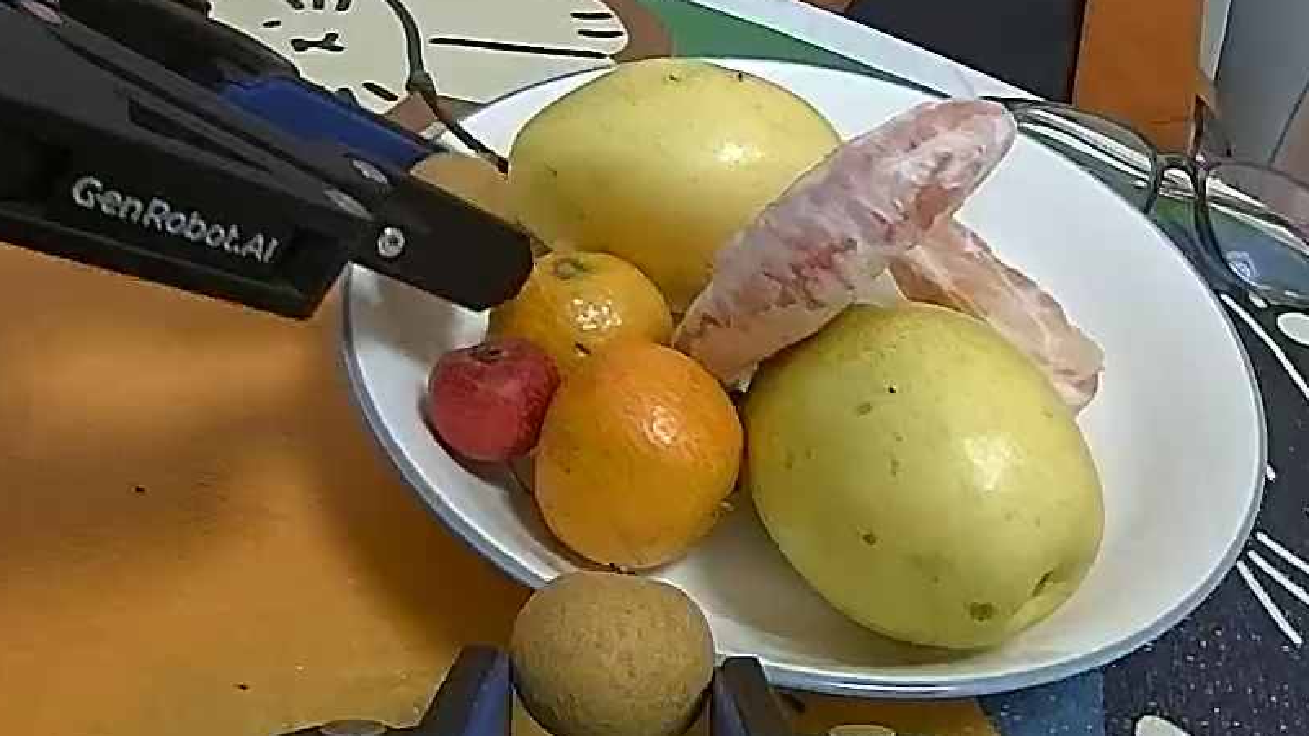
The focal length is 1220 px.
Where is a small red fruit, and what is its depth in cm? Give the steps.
Position in the image: (487, 395)
Edge pixels: (426, 402), (549, 402)
Span in the image = 549 - 426 = 123 px
Physical span ≈ 2.4 cm
Depth = focal length · physical span / span in the image = 1220 · 2.4 / 123 = 23.8 cm
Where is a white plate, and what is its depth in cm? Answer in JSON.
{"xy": [1175, 418], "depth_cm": 25.9}
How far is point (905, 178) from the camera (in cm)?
20.7
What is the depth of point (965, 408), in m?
0.197
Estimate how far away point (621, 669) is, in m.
0.141
